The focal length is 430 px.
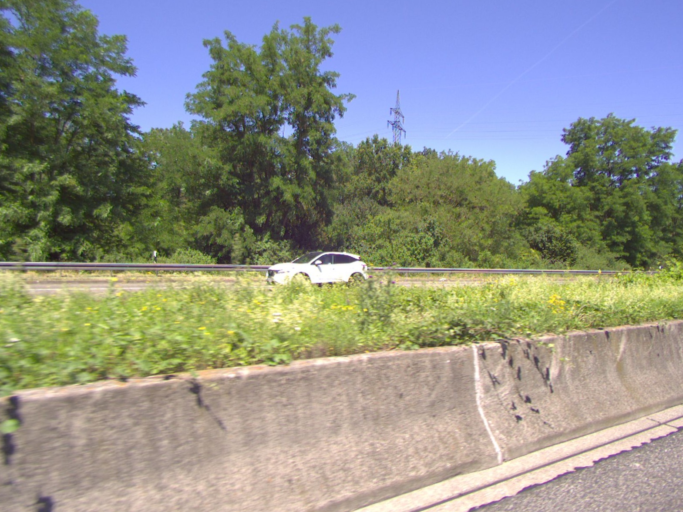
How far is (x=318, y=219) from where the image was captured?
103 feet

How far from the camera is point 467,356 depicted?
3467 millimetres

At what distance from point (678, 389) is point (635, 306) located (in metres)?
1.07

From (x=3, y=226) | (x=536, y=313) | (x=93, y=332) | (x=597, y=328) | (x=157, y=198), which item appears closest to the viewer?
(x=93, y=332)

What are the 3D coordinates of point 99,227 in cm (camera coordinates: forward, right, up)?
(2533, -1480, 168)

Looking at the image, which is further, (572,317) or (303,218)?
(303,218)

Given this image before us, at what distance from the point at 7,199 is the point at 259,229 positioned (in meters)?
13.3

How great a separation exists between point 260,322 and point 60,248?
903 inches

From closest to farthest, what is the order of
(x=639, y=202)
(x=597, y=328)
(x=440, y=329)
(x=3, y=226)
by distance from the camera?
(x=440, y=329) < (x=597, y=328) < (x=3, y=226) < (x=639, y=202)

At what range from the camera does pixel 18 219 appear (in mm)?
20187

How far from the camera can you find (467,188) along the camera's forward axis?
42115 millimetres

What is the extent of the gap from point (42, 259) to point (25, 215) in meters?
4.34

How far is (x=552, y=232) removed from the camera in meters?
47.1

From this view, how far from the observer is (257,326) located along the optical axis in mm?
3203

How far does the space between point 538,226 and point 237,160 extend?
3476 cm

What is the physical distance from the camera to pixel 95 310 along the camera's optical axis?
11.6 ft

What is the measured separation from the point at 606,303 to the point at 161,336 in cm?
514

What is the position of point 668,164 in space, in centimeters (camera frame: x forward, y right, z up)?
(5898, 4281, 1152)

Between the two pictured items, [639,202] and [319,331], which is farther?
[639,202]

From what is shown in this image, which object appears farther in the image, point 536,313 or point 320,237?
point 320,237

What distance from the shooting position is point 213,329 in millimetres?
2918

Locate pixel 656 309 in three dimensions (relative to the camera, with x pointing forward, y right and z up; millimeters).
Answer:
(5743, 4035, -653)

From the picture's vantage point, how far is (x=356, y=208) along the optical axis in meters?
66.3
